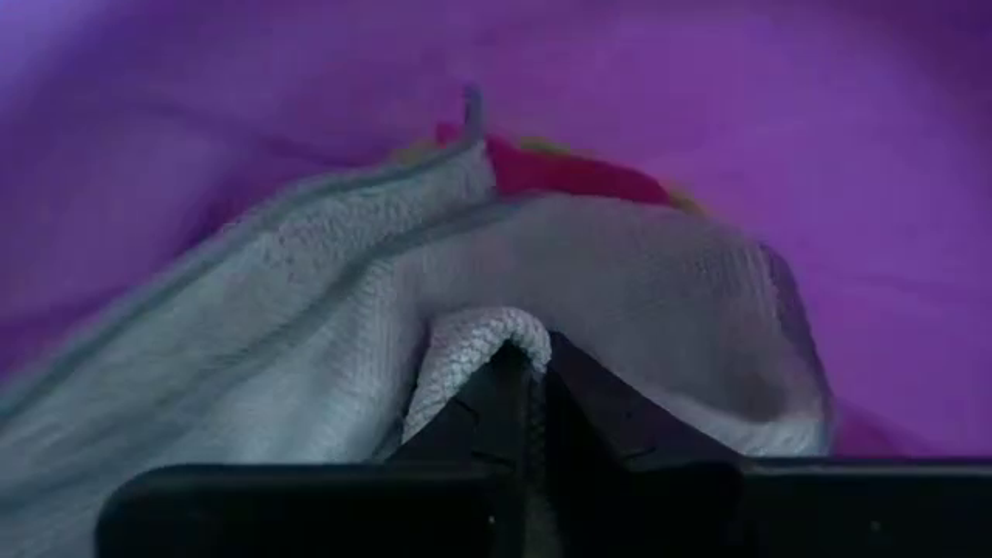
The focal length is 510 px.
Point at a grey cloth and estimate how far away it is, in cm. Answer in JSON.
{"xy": [290, 354], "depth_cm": 12.6}
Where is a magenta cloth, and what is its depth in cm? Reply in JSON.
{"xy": [803, 107], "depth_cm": 17.9}
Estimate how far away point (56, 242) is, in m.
0.176
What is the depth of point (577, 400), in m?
0.075
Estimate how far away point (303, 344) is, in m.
0.126
